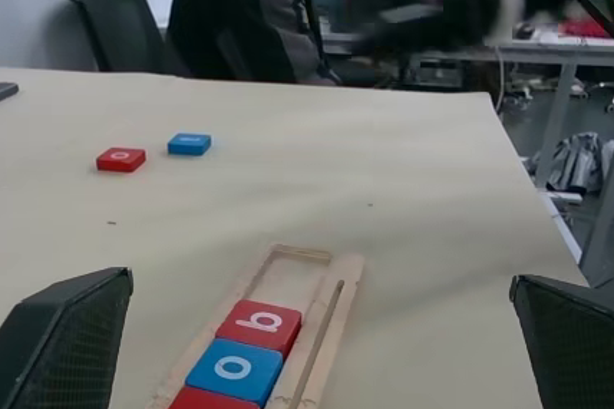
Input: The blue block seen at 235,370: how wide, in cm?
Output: Probably around 3.4 cm.
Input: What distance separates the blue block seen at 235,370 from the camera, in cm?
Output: The blue block seen at 235,370 sits about 24.4 cm away.
